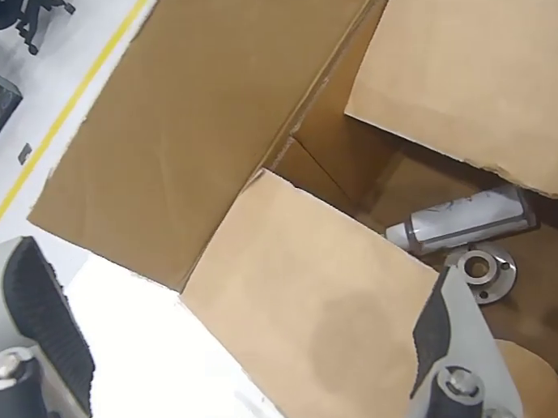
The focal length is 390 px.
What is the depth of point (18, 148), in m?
2.352
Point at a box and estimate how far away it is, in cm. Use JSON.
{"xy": [312, 85], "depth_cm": 27.7}
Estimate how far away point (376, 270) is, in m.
0.222
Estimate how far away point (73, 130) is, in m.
2.058
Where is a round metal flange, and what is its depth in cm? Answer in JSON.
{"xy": [488, 269], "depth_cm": 32.1}
